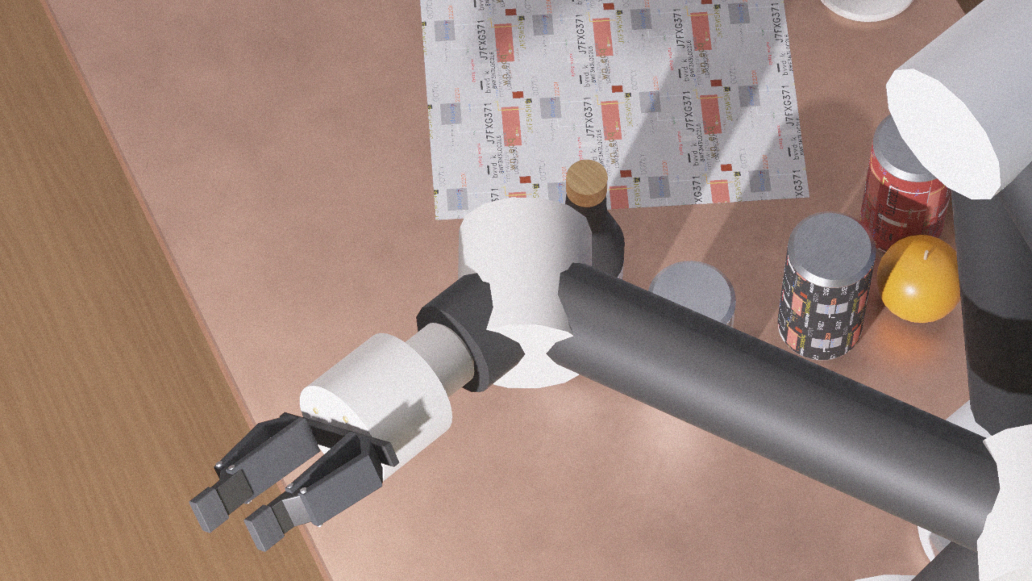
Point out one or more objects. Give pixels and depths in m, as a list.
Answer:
- can [826, 285]: 2.649 m

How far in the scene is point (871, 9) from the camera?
290.5 cm

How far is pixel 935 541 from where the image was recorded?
2640mm

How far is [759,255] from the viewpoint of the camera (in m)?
2.799

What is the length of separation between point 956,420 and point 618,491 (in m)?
0.292

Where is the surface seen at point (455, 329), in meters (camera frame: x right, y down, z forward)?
(-0.040, 0.026, 2.391)

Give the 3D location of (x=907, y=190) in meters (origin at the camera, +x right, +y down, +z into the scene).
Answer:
(0.298, -0.076, 2.707)

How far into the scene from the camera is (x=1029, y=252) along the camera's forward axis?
234.4 cm

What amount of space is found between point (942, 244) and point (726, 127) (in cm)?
22.1

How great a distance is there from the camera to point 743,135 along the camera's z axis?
112.36 inches

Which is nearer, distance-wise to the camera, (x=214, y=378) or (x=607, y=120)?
(x=607, y=120)

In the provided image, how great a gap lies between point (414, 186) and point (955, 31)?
68.1cm

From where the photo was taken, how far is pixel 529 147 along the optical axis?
2.848 meters

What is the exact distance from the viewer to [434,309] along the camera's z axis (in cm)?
239.7

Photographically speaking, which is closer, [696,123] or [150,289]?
[696,123]

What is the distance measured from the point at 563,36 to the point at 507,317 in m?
0.565

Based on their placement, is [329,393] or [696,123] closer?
[329,393]

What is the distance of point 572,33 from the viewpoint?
2902 millimetres
